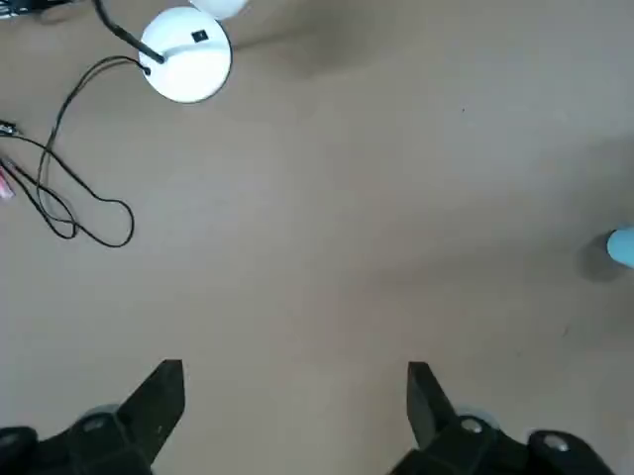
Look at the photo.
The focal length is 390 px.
**Question:** Camera distance of the spot at (x=601, y=390)?
(A) 2837mm
(B) 1343mm
(C) 5991mm
(D) 636mm
**Answer:** D

**Question:** What's the depth to the spot at (x=38, y=445)?
(A) 165mm
(B) 97mm
**Answer:** B

**Question:** For this image, determine the depth of the spot at (x=141, y=142).
(A) 6442mm
(B) 2936mm
(C) 610mm
(D) 1338mm
**Answer:** C

**Question:** Compute the depth of the spot at (x=290, y=319) in camera coordinates.
(A) 1352mm
(B) 635mm
**Answer:** B

